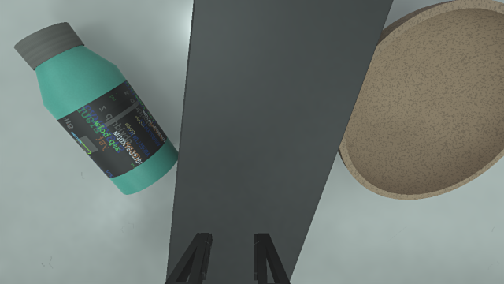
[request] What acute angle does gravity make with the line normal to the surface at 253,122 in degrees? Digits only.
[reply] 0
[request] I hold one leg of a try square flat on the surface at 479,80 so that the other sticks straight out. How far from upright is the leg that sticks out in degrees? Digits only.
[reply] 43
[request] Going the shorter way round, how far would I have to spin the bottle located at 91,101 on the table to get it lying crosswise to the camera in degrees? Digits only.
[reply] 64
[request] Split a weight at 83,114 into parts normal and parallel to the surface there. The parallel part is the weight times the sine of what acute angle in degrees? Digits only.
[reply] 7
